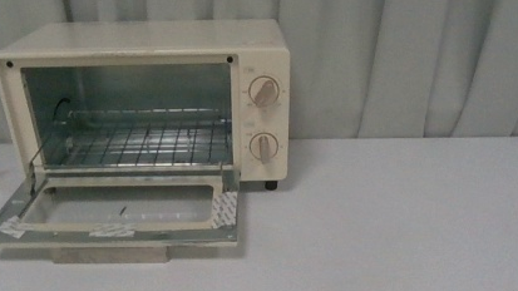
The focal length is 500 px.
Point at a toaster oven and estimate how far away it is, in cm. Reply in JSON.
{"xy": [139, 122], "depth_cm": 78.2}
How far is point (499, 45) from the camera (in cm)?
74.7
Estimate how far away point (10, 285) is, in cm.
52.7
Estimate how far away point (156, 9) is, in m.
0.72
